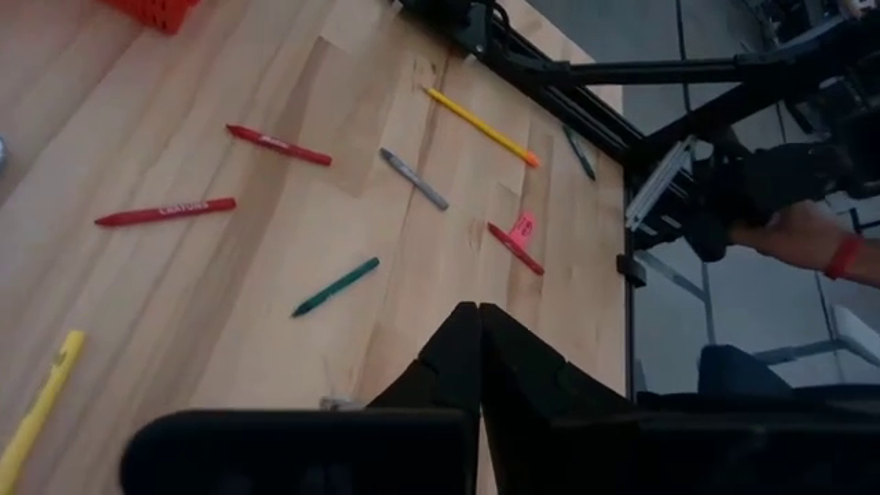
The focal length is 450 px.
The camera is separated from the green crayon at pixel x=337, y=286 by 36.8 cm.
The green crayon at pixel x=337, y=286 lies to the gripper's left.
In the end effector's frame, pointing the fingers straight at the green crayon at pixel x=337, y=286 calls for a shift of 9.8 cm left and 9.8 cm down.
